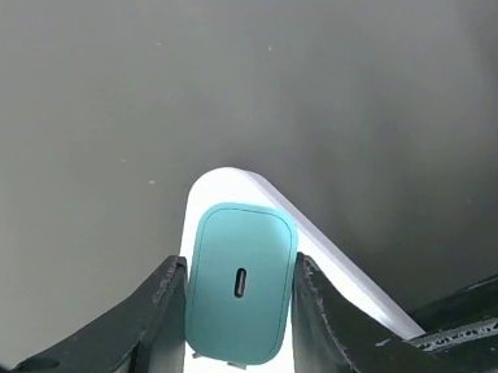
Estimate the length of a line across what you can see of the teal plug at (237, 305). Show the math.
Physical span ~ 4.1 cm
Endpoints: (230, 362), (250, 205)
Span in pixels = sqrt((250 - 230)**2 + (362 - 205)**2) = 158 px
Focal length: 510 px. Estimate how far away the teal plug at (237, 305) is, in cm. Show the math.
Depth = focal length * physical span / span in pixels = 510 * 4.1 / 158 = 13.2 cm
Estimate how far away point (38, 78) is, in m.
0.225
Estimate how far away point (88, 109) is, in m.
0.222
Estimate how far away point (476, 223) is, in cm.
20.1
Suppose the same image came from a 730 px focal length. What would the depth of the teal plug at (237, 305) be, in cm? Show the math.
Depth = focal length * physical span / span in pixels = 730 * 4.1 / 158 = 18.9 cm
